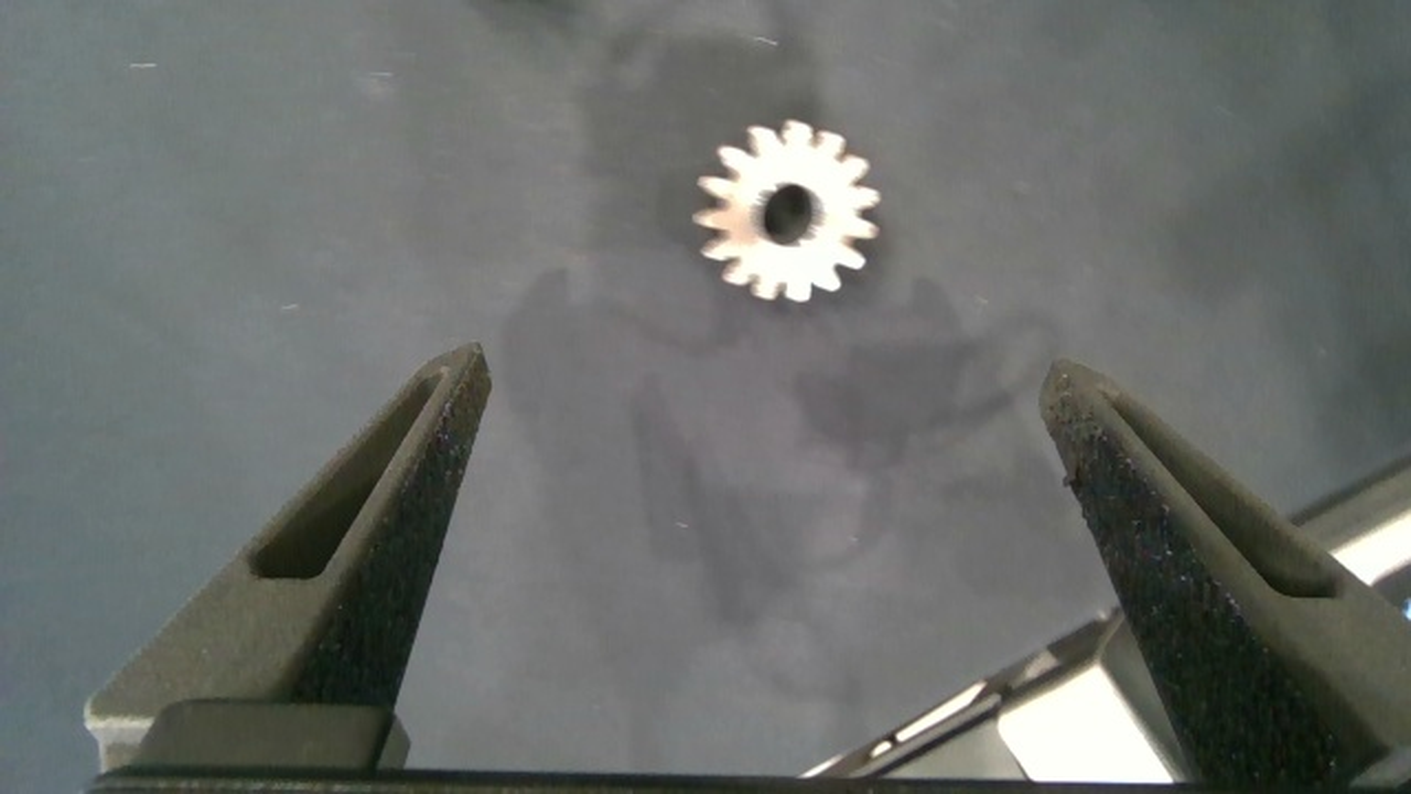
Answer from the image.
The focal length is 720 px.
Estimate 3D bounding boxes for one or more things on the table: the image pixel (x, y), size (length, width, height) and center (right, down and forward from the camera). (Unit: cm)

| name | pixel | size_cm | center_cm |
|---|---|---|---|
| metal gear | [790, 210] | [4.1, 4.0, 2.5] | [1.9, -4.8, 18.1] |

